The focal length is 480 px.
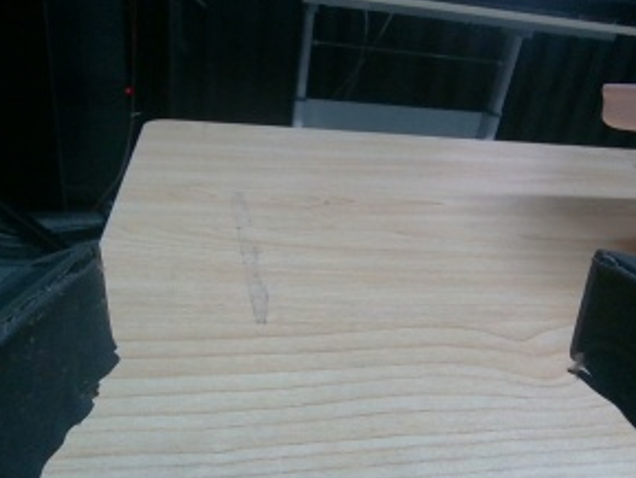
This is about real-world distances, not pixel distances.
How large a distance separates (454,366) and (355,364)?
4.7 centimetres

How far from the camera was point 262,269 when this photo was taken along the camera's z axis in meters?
0.281

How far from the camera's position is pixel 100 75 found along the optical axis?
126.4cm

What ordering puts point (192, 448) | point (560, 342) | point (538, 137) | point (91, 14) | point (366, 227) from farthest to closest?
point (538, 137) → point (91, 14) → point (366, 227) → point (560, 342) → point (192, 448)

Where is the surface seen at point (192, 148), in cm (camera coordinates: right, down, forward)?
(-11.8, -8.5, 44.3)

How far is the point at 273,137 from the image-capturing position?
0.500 meters

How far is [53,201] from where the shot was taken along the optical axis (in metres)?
1.376

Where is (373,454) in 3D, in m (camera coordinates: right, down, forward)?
(0.020, 0.081, 0.178)

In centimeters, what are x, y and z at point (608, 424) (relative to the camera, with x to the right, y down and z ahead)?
(12.2, 7.8, 20.4)

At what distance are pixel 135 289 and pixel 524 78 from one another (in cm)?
148.2

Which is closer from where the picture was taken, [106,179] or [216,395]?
[216,395]

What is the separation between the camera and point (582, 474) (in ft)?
0.594

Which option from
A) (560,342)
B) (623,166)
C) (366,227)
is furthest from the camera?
(623,166)

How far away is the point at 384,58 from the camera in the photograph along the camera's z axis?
1.335m

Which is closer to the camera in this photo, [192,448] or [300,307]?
[192,448]

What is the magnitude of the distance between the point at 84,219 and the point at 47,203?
11.2 cm

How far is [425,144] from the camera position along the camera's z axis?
0.541 m

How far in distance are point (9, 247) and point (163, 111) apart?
0.584 meters

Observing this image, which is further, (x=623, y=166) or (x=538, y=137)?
(x=538, y=137)

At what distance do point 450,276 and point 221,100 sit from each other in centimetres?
117.0

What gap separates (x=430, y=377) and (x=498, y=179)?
29.8 centimetres

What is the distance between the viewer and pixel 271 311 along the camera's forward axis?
247 millimetres

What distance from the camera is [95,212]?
141.5 centimetres
